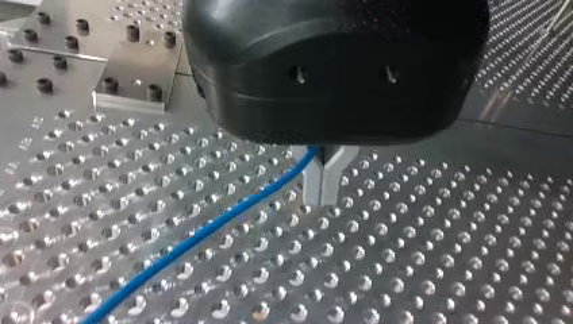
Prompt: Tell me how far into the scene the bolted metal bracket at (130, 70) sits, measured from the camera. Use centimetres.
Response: Approx. 31.6 cm

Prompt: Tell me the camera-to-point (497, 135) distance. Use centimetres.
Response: Approx. 38.0 cm

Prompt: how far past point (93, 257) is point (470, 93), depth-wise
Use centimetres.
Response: Approx. 21.6 cm

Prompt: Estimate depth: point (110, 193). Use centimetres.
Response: Approx. 23.8 cm

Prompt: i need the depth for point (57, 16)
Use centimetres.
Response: Approx. 35.1 cm

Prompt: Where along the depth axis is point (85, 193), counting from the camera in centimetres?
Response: Approx. 23.4 cm

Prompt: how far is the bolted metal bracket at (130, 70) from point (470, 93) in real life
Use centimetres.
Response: Approx. 32.7 cm

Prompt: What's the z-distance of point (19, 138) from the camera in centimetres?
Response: Approx. 25.2 cm

